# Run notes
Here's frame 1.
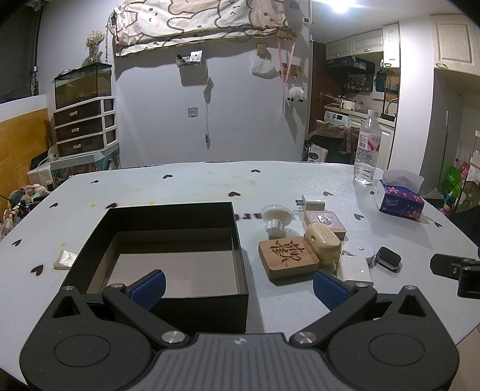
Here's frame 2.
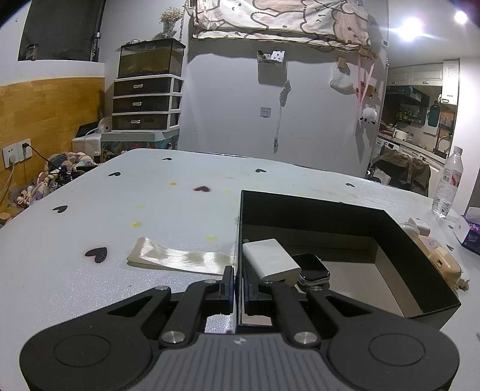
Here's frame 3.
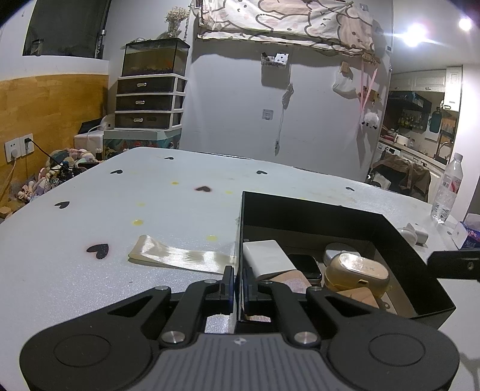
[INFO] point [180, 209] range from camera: 332 mm
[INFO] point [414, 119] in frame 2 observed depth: 2161 mm
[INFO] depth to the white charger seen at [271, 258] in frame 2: 209 mm
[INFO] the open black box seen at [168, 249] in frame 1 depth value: 325 mm
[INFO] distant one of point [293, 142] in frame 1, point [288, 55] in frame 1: Point [293, 142] in frame 1
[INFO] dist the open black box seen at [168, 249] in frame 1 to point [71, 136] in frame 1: 1052 mm
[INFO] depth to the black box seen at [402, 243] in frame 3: 209 mm
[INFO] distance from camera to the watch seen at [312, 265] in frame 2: 228 mm
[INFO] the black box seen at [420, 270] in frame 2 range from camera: 170 mm
